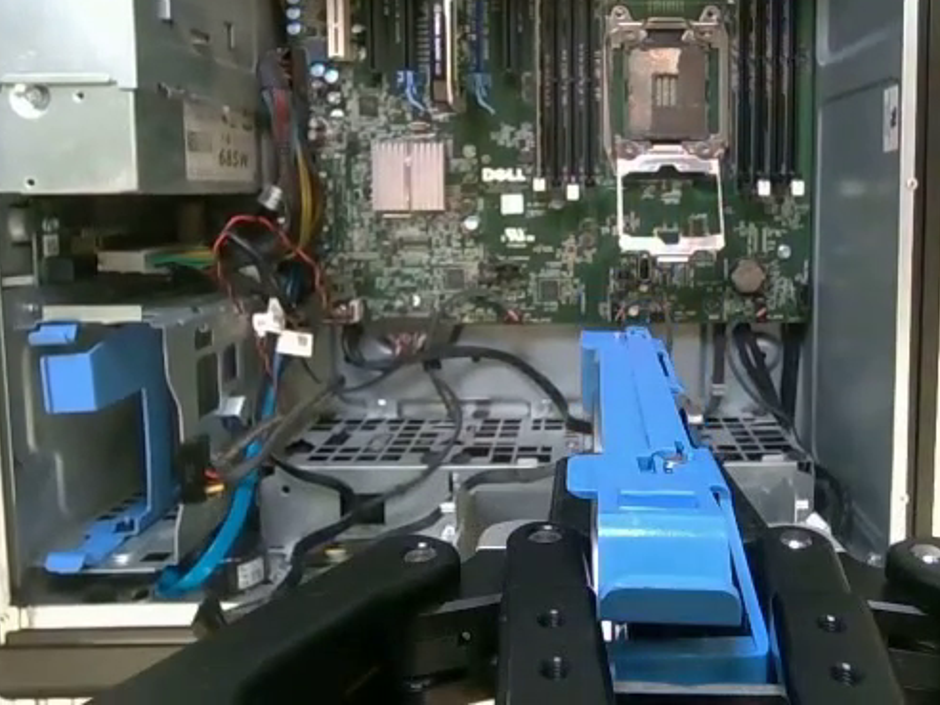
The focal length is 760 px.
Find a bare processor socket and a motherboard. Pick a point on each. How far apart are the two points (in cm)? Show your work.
Bare processor socket: pixel (663, 75), depth ~ 46.3 cm
Motherboard: pixel (547, 75), depth ~ 46.2 cm
Gap across the image ~ 7.1 cm
Depth gap = 46.3 - 46.2 = 0.1 cm
Total distance = sqrt(gap across the image**2 + depth gap**2) = sqrt(7.1**2 + 0.1**2) = 7.1 cm
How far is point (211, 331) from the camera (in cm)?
38.0
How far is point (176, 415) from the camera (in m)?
0.351
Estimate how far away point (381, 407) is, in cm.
49.4
